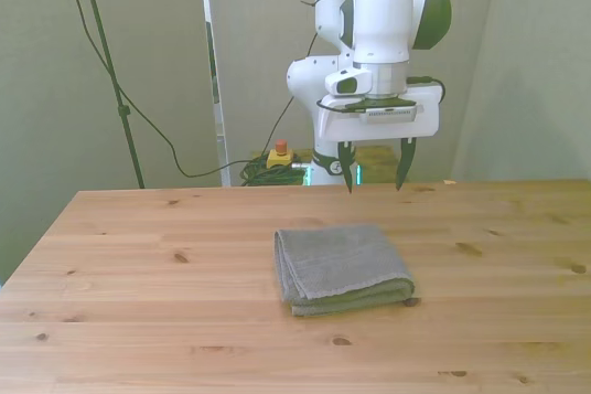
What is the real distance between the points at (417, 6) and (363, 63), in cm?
14.0
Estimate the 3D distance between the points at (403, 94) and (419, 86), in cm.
3.4
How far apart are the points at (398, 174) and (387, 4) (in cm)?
28.0
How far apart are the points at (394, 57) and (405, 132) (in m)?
0.130
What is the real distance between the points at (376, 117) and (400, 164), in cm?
10.1
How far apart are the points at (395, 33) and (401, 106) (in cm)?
12.0
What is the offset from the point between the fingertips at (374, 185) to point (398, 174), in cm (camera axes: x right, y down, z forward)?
3.9, -1.8, -1.8
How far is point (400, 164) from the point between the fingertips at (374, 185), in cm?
6.0
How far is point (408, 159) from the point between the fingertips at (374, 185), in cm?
7.5
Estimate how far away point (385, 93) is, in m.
0.667
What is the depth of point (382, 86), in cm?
66.3
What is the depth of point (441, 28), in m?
0.705
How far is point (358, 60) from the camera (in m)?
0.668
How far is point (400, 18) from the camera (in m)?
0.620
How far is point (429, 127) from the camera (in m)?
0.719
